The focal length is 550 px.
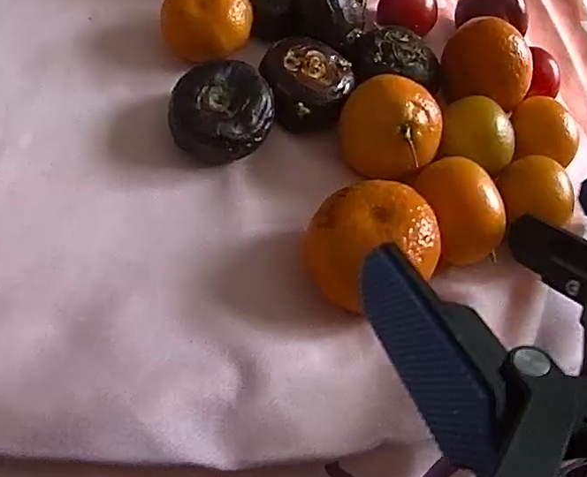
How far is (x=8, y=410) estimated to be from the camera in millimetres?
144

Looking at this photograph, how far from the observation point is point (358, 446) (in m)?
0.161

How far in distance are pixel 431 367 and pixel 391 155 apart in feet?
0.369

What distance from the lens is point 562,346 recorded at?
199mm

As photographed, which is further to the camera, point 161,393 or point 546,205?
point 546,205

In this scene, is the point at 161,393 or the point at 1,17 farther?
the point at 1,17

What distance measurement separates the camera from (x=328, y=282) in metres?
0.173

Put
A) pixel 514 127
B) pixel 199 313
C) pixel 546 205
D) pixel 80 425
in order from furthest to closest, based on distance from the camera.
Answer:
pixel 514 127, pixel 546 205, pixel 199 313, pixel 80 425

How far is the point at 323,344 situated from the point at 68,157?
0.374 ft

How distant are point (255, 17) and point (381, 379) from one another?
15.9cm

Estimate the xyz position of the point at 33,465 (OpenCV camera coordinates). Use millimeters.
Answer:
(-70, 73, 141)

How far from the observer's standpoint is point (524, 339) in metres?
0.196

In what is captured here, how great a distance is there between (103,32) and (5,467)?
18.1cm

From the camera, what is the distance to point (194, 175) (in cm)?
19.8

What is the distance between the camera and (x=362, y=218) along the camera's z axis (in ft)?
0.560

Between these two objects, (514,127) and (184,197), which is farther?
(514,127)

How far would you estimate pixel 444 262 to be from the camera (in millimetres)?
206

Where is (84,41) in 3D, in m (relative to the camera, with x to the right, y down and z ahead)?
(-0.089, -0.084, 0.210)

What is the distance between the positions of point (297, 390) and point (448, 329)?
8.3cm

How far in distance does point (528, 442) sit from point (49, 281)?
0.150 m

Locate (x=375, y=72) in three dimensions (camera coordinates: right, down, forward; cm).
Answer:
(3.6, -6.7, 22.0)

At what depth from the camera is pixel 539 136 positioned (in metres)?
0.220

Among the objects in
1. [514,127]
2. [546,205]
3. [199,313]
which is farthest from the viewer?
[514,127]
